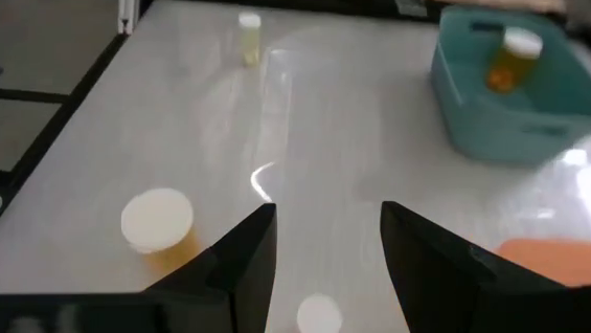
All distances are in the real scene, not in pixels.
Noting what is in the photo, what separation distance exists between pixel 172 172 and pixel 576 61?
449 mm

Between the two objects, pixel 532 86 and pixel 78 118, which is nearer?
pixel 78 118

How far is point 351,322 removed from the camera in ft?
0.825

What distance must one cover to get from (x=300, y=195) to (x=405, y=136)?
0.482 ft

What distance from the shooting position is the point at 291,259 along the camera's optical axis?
0.280 m

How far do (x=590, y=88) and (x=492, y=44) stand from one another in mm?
140

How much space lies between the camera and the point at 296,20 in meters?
0.532

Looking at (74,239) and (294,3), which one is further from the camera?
(294,3)

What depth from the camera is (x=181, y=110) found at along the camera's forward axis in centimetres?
38.4

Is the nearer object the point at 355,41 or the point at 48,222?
the point at 48,222

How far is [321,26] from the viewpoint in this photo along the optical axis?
1.725 feet

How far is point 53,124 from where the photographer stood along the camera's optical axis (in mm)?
359

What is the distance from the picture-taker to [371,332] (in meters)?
0.247

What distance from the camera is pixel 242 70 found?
17.28 inches

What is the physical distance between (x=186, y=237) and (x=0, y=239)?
6.75 inches

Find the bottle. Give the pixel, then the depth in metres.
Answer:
(316, 319), 0.195 metres

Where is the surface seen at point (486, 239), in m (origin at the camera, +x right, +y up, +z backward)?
(0.173, -0.066, -0.302)

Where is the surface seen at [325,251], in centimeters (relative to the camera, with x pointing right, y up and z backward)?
(2.6, -7.1, -28.6)
